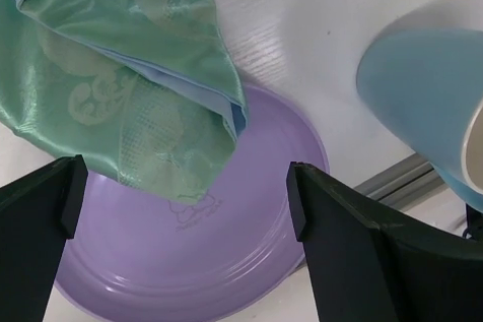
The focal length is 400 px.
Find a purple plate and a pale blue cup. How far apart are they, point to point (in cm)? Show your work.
Purple plate: at (151, 263), depth ≈ 29.5 cm
Pale blue cup: at (444, 89), depth ≈ 20.6 cm
Difference across the image ≈ 20.3 cm
Depth difference = 29.5 - 20.6 = 8.9 cm
Distance = √(difference across the image² + depth difference²) = √(20.3² + 8.9²) = 22.2 cm
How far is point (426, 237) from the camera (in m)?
0.079
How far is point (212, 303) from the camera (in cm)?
30.9
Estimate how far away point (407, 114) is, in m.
0.231
